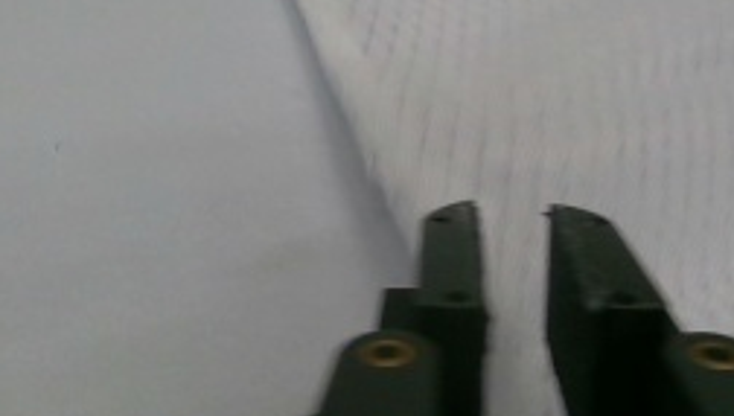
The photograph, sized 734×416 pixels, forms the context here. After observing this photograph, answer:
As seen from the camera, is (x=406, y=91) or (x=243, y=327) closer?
(x=243, y=327)

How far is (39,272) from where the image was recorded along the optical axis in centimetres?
15.6

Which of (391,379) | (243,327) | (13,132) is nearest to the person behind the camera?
(391,379)

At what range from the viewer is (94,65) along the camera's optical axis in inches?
7.51

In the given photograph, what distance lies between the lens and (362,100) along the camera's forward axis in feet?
0.590

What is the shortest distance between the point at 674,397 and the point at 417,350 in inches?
1.17

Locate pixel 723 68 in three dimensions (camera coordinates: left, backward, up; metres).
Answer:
(-0.111, -0.186, 0.044)

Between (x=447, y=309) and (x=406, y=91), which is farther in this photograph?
(x=406, y=91)

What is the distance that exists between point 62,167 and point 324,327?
0.081m

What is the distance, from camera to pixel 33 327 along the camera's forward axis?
14.8cm

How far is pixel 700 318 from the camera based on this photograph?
5.53 inches

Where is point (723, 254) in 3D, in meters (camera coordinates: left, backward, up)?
(-0.092, -0.152, -0.012)

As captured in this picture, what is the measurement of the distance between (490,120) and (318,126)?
0.047 meters

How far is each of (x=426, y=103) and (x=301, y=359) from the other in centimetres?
8.1

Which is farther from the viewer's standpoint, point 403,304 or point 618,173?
point 618,173

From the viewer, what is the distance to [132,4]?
0.203 metres

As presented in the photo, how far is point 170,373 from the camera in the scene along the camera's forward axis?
0.141m

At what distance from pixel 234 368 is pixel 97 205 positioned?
0.186 ft

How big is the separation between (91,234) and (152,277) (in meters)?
0.020

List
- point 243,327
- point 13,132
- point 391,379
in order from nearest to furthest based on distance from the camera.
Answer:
point 391,379
point 243,327
point 13,132

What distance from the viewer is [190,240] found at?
0.519 feet

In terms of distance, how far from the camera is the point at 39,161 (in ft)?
0.566

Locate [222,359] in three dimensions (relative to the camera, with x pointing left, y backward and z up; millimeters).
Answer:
(31, -142, -33)
